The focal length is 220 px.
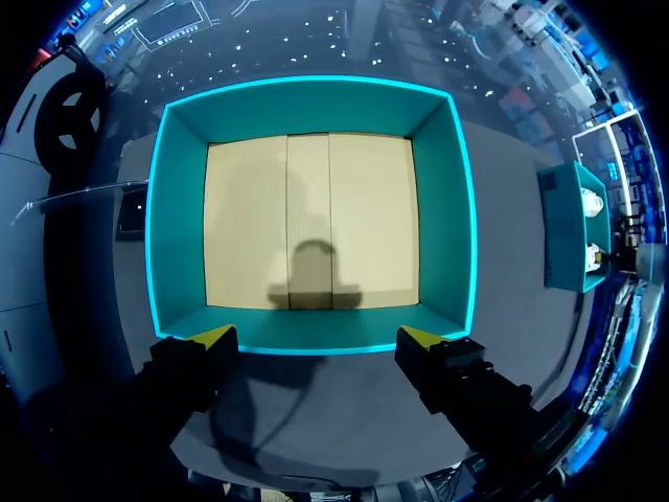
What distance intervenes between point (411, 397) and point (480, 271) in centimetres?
28.3

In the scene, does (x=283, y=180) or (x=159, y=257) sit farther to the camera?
(x=283, y=180)

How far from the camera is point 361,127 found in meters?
0.309

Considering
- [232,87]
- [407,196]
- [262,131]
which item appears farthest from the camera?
[407,196]

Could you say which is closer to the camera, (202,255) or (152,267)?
(152,267)

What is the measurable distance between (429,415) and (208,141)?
2.302 ft

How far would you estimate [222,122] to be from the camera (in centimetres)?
25.9

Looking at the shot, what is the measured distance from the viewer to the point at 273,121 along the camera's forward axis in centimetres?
28.0

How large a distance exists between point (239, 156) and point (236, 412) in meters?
0.490

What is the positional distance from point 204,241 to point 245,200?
9.7cm

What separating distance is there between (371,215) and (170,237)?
291 mm

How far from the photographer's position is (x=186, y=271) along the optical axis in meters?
0.275

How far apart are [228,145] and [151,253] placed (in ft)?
0.732

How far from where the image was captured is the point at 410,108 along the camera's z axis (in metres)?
0.243

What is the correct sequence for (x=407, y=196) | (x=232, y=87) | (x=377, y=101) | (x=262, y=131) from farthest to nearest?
1. (x=407, y=196)
2. (x=262, y=131)
3. (x=377, y=101)
4. (x=232, y=87)

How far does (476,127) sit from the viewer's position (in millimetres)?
342

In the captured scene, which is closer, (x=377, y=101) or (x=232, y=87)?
(x=232, y=87)

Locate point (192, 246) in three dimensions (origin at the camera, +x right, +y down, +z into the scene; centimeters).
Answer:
(-20.4, -0.6, 29.4)

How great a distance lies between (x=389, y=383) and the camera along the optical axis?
344 mm

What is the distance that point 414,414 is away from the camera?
1.142ft

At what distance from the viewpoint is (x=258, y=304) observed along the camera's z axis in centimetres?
33.0

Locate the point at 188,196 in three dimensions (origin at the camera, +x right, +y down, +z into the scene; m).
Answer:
(-0.206, -0.081, 0.277)

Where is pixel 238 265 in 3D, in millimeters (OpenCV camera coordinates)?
(-138, 23, 329)
